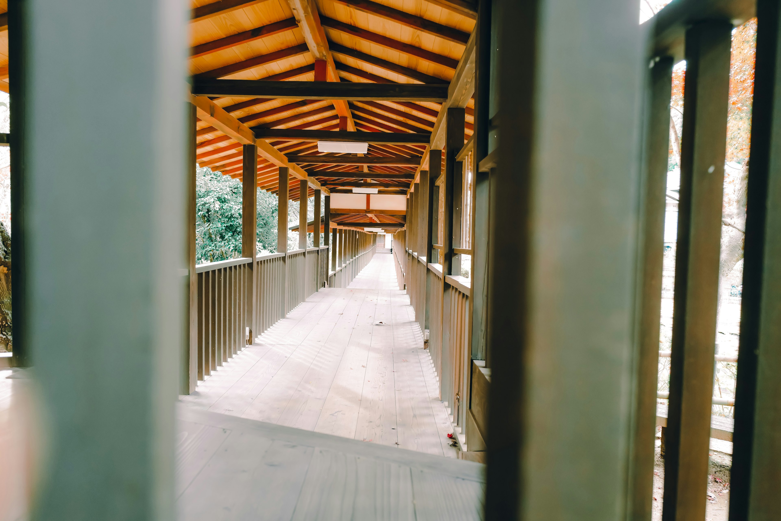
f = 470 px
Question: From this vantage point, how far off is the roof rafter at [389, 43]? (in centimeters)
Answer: 419.8

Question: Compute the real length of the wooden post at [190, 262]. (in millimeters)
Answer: 2492

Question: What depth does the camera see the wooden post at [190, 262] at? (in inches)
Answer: 161.0

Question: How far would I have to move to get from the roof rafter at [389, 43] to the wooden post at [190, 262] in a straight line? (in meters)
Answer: 2.600

